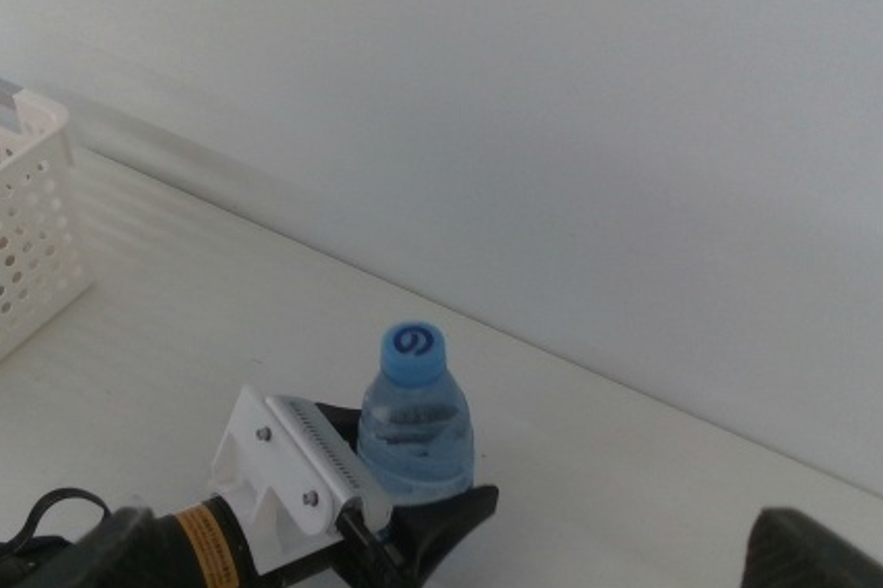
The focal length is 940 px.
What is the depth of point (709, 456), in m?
0.61
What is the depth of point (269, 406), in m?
0.43
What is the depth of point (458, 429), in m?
0.46
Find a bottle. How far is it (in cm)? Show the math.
Pixel: (414, 429)
Opposite edges: (362, 413), (468, 413)
Apparent size = 468 - 362 = 106 px
Actual size: about 5.2 cm
Distance = focal length * actual size / apparent size = 940 * 5.2 / 106 = 46.1 cm
